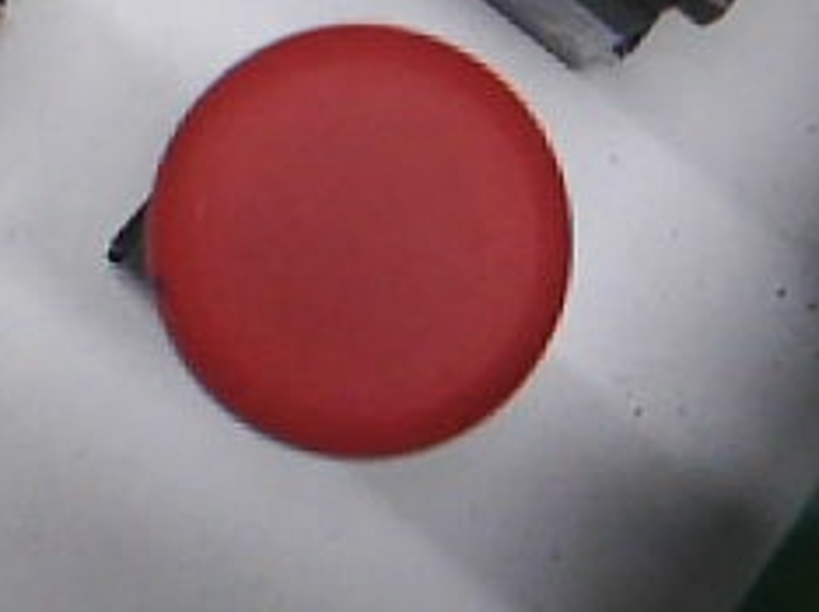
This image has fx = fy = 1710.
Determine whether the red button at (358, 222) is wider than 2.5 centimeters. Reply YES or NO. YES.
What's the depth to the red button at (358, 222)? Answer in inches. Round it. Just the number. 6
